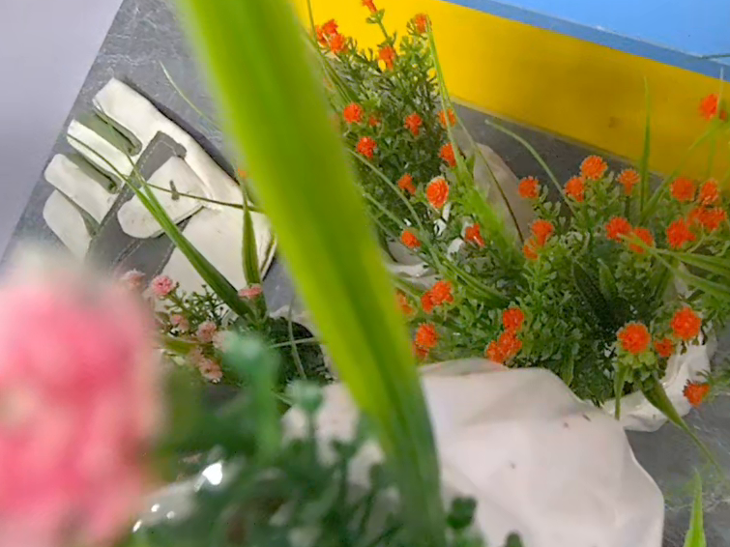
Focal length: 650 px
**Question:** In this picture, how far from the camera is the spot at [228, 264], in centimeters? Just the number.
**Answer:** 52.0

**Question:** farther from camera: the spot at [70, 189] than the spot at [470, 175]?
**Answer:** yes

**Question:** Is the spot at [632, 254] at less than 10 cm from the camera?
**Answer:** no

**Question:** What's the distance to the spot at [60, 136] from the camera position, in centimeters? Just the number.
**Answer:** 69.0

**Question:** Is the spot at [189, 229] more in the foreground than the spot at [607, 362]?
**Answer:** no

